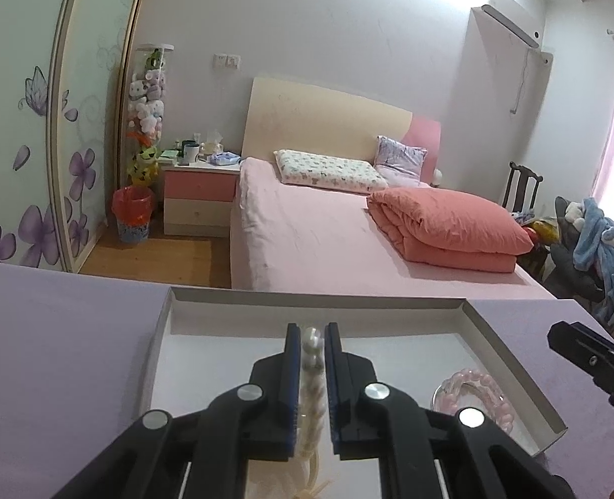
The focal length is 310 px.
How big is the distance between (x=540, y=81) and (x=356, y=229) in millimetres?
2753

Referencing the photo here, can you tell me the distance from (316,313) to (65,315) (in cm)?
24.7

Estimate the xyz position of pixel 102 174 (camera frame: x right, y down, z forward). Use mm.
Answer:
(-1269, -471, 1563)

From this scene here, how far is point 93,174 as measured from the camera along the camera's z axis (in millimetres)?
1420

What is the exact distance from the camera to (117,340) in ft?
0.72

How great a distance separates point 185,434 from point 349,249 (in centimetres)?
110.8

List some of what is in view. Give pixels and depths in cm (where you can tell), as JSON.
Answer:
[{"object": "white pearl bracelet", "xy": [311, 385]}, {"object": "pink bed", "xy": [338, 241], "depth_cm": 118.9}, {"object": "shallow white box", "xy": [214, 299], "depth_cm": 26.0}]

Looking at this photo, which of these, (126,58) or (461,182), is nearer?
(126,58)

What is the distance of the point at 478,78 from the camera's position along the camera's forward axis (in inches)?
80.20

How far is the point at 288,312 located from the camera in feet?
0.91

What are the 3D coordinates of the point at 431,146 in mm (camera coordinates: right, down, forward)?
(972, -811, 2176)

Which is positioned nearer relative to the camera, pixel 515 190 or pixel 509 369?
pixel 509 369

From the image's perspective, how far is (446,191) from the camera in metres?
1.36

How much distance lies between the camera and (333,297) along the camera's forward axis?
290mm

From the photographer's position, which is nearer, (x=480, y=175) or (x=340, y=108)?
(x=340, y=108)

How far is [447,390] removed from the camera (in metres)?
0.24

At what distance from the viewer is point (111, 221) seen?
1.76 metres

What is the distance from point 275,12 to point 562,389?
222.5 cm
